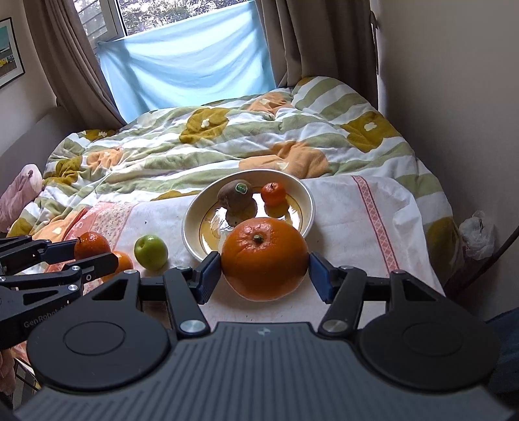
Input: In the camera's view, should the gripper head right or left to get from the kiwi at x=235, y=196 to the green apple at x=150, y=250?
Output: left
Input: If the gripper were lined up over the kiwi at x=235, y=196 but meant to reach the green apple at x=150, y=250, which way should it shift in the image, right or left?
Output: left
